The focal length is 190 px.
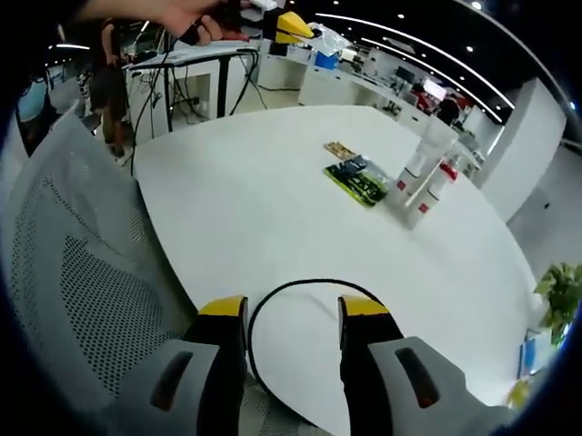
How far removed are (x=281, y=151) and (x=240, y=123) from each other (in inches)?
6.02

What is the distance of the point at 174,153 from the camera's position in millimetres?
314

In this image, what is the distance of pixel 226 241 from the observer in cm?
22.9

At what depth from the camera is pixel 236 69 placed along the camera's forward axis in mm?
1478

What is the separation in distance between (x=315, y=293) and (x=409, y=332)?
0.15 m

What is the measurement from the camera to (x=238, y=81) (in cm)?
160.2

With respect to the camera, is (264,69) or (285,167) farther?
(264,69)

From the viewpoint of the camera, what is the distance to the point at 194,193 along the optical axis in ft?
0.87

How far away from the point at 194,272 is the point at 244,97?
323.3 cm

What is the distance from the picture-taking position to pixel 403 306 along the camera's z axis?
215 mm

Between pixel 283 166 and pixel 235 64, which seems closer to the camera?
pixel 283 166

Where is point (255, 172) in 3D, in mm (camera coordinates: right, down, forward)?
(-65, -74, 327)

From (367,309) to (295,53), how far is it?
3763mm

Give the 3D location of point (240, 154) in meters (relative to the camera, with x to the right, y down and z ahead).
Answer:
(-0.102, -0.116, 0.352)

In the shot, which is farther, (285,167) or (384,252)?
(285,167)

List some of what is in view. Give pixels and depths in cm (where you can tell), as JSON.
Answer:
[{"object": "green sachet", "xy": [356, 180], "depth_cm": 37.0}, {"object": "grey mesh chair", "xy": [73, 273]}, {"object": "bottles", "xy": [427, 194], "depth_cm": 25.8}]

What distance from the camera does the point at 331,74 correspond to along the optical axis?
2195mm

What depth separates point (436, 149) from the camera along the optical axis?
245 mm
